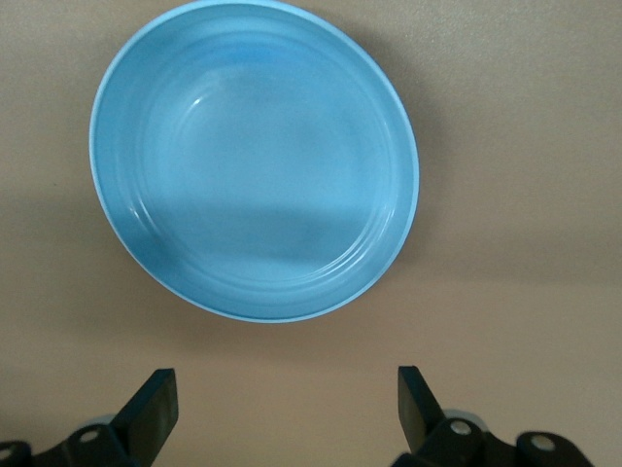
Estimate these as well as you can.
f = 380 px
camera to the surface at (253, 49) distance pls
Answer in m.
Estimated at 0.207 m.
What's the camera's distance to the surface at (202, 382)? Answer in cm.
I'd say 33.8 cm.
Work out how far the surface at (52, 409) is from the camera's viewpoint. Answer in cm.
38.1 cm from the camera.
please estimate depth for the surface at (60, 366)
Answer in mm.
Depth: 351 mm.
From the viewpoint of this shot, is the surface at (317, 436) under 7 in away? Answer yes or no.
no
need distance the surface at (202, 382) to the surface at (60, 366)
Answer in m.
Looks like 0.139 m.
